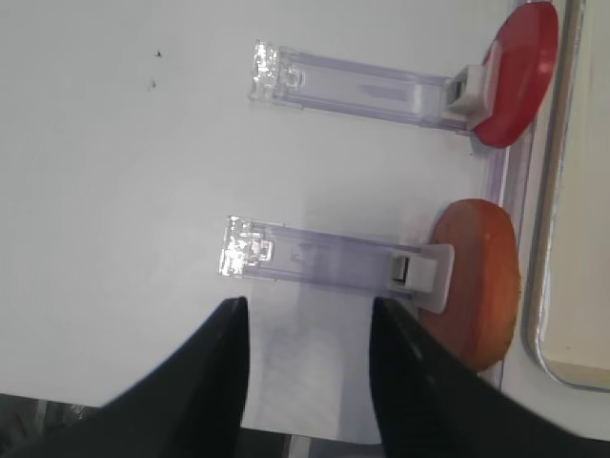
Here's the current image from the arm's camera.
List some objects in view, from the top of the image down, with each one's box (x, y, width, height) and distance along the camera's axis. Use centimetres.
- beige tray: [526, 0, 84, 389]; 31.0 cm
- red oval object: [474, 2, 85, 146]; 25.0 cm
- clear plastic strip: [250, 41, 216, 91]; 30.8 cm
- orange oval object: [418, 199, 102, 172]; 21.1 cm
- clear plastic strip: [219, 217, 201, 77]; 30.0 cm

